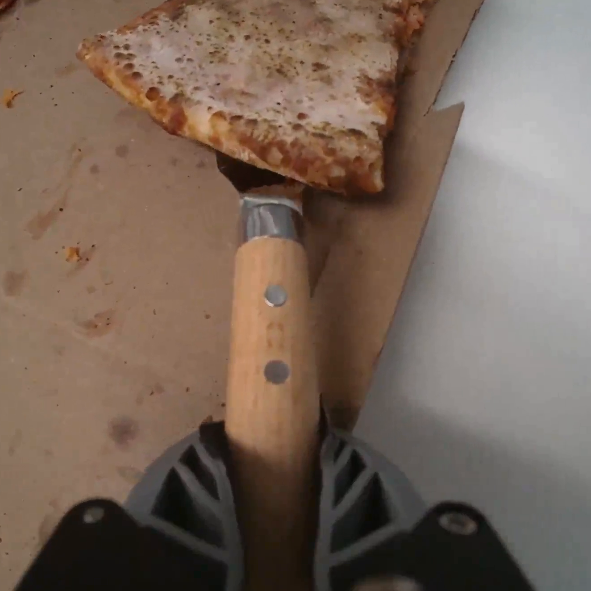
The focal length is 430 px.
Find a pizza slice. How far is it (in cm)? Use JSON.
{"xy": [289, 85], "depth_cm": 14.4}
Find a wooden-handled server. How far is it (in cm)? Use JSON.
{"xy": [273, 380], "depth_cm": 9.7}
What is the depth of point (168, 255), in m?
0.163
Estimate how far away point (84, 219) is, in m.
0.169
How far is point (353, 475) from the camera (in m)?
0.091
